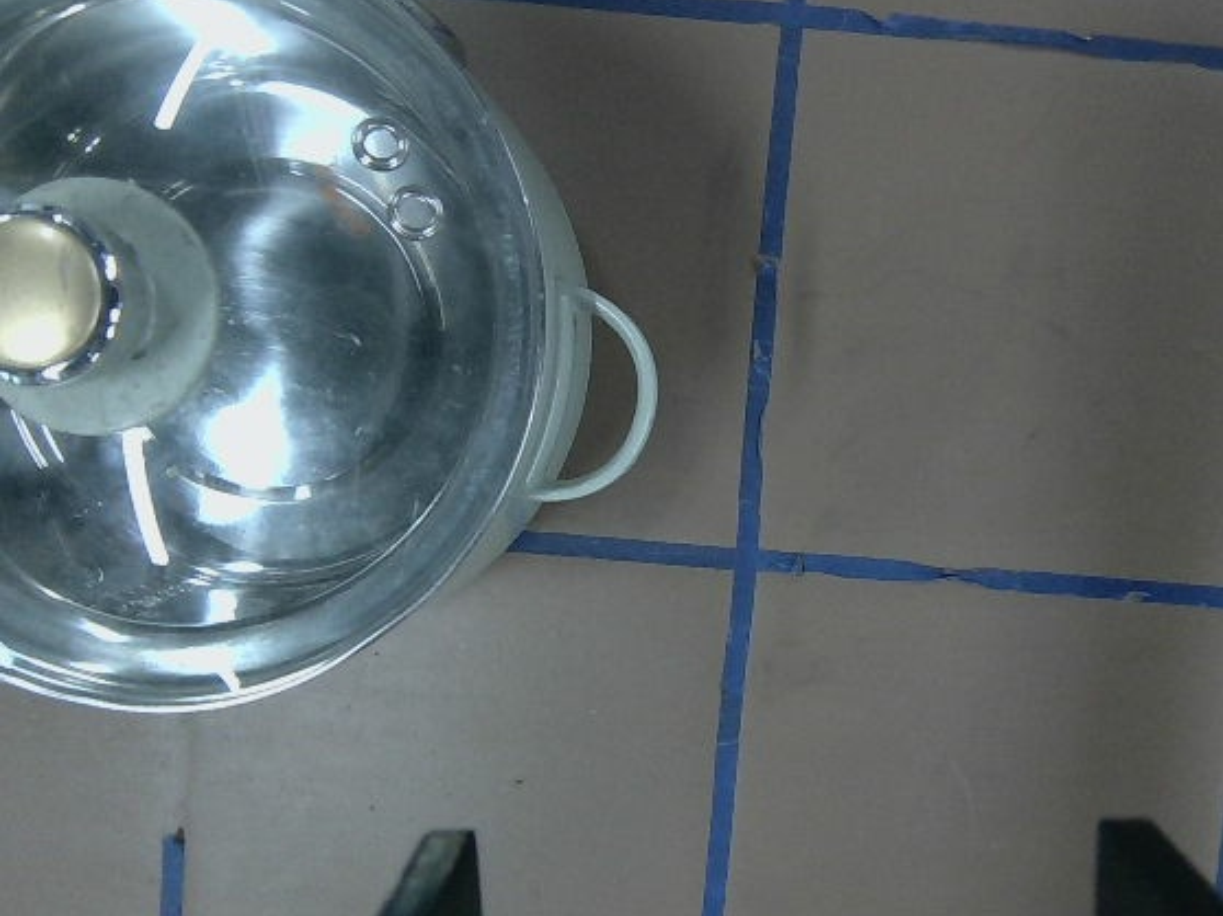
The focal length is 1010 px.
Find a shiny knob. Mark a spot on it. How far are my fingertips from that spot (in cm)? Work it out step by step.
Where the fingertips would meet: at (783, 854), depth ≈ 16.0 cm
Shiny knob: at (51, 272), depth ≈ 25.0 cm
Ahead = object depth - fingertip depth = 25.0 - 16.0 = 9.0 cm
Right of the fingertips ≈ -17.5 cm
Down from the fingertips ≈ -11.0 cm
Distance = √(ahead² + right² + down²) = √(9.0² + (-17.5)² + (-11.0)²) = 22.5 cm
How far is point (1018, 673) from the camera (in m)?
0.462
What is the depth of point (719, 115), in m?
0.442
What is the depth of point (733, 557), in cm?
45.5
